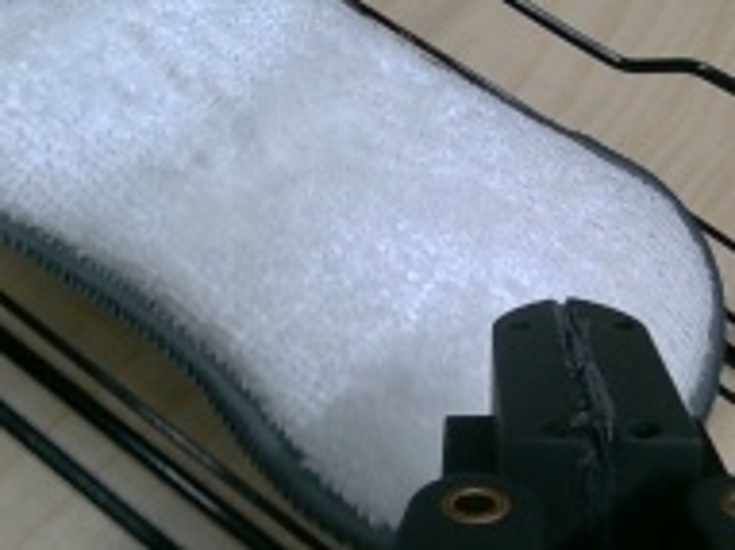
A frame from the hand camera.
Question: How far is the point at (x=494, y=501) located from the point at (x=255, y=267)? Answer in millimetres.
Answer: 95

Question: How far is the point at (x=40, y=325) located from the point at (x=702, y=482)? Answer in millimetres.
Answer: 152

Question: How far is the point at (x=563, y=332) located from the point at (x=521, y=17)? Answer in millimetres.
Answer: 190

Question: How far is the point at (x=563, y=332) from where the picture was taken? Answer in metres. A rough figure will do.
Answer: 0.10

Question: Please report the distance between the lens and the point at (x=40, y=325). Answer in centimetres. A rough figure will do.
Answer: 19

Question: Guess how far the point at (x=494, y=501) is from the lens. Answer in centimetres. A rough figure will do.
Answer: 7

